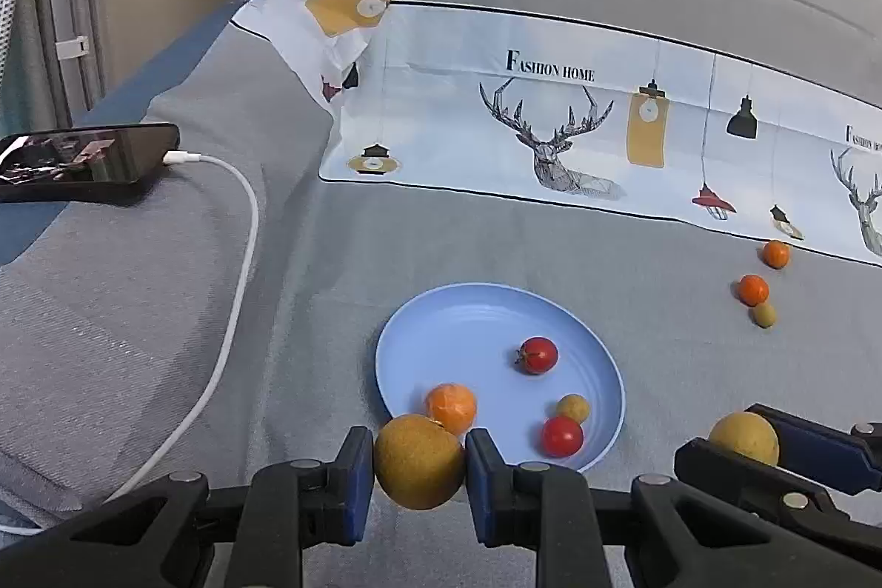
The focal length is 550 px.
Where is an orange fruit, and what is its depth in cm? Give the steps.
Pixel: (452, 406)
Edges: (431, 390), (473, 420)
Size in the image = √((473 − 431)² + (420 − 390)²) = 52 px
Real size ≈ 3.6 cm
Depth = focal length × real size ÷ size in the image = 550 × 3.6 ÷ 52 = 38.1 cm
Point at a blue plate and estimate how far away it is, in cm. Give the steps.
Pixel: (456, 332)
Edges: (387, 324), (623, 418)
Size in the image = √((623 − 387)² + (418 − 324)²) = 254 px
Real size ≈ 20.0 cm
Depth = focal length × real size ÷ size in the image = 550 × 20.0 ÷ 254 = 43.3 cm
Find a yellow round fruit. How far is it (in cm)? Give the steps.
Pixel: (419, 455)
Edges: (380, 433), (454, 492)
Size in the image = √((454 − 380)² + (492 − 433)²) = 95 px
Real size ≈ 2.4 cm
Depth = focal length × real size ÷ size in the image = 550 × 2.4 ÷ 95 = 13.9 cm
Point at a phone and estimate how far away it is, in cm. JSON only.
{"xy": [106, 165], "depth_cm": 28.2}
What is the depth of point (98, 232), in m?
0.26
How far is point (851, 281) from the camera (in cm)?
62.2
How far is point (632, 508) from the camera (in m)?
0.09
